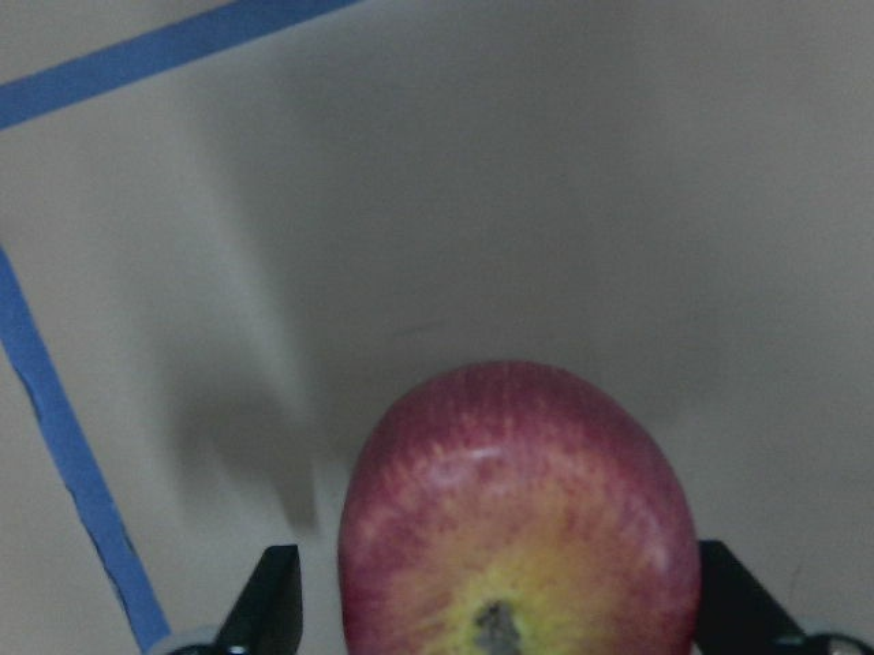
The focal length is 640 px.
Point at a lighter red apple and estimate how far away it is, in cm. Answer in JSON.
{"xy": [511, 547], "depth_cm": 12.3}
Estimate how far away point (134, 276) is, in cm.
16.8
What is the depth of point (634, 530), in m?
0.125
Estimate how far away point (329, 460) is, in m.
0.181
